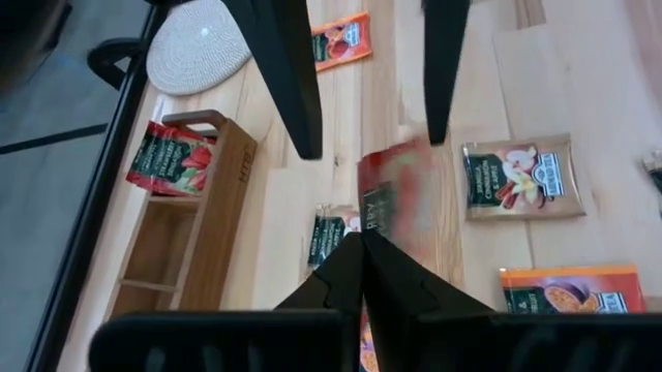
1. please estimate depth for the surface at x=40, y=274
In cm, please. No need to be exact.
166
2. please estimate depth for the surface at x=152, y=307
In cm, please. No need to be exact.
32
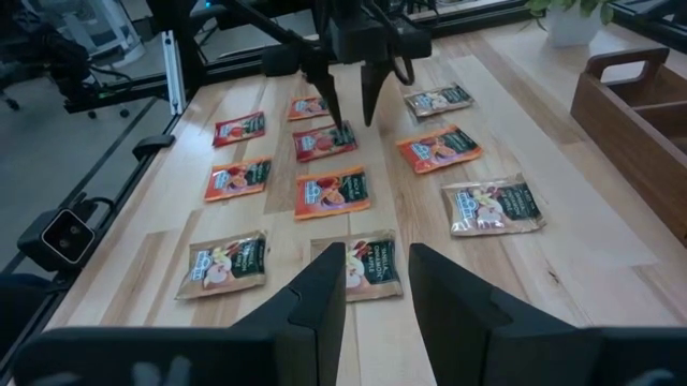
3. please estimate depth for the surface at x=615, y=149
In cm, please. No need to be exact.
32
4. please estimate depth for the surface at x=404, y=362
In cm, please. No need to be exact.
23
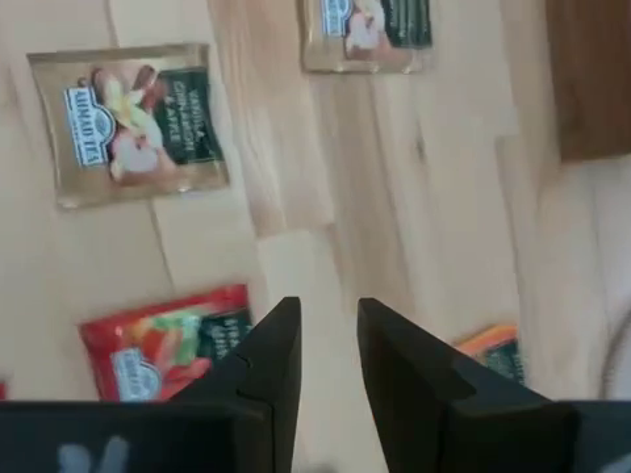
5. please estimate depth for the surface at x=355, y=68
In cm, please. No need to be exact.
23
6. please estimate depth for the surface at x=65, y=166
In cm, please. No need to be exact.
17
